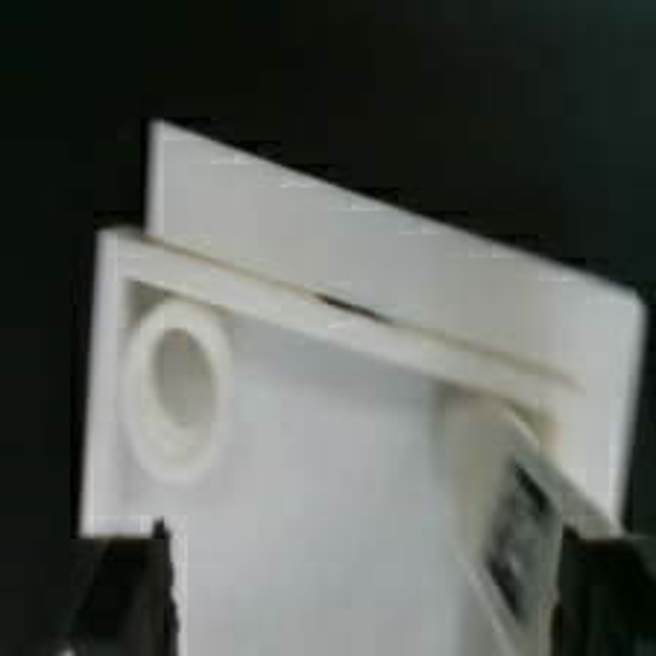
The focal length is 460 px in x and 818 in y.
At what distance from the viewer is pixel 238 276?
144 mm

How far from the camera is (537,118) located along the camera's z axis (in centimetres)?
18.3

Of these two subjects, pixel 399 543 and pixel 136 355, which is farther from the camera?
pixel 399 543

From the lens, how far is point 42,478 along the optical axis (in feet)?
0.56

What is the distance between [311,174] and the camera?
0.569 feet

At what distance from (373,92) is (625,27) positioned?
10.3 cm

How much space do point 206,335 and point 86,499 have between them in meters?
0.06

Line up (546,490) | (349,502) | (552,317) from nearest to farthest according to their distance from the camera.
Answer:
(546,490)
(552,317)
(349,502)

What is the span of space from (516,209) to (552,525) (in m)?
0.08

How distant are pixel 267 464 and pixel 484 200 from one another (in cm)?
10.3

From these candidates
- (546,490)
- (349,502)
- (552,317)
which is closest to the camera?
(546,490)

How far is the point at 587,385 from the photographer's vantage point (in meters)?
0.16

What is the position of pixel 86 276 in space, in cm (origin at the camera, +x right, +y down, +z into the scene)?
(-8.8, -0.9, 16.5)

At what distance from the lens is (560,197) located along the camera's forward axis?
0.19 m

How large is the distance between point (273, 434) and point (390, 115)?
0.08 meters

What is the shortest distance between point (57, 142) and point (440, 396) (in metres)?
0.15

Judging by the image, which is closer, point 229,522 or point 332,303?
point 332,303

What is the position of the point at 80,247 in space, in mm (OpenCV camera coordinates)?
(-89, -15, 164)

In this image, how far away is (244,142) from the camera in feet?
0.55

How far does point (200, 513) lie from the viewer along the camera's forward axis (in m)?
0.18

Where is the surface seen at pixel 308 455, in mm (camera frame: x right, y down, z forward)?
(-9, 29, 180)

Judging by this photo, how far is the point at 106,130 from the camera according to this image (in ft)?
0.53

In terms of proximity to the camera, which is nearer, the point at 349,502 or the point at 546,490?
the point at 546,490
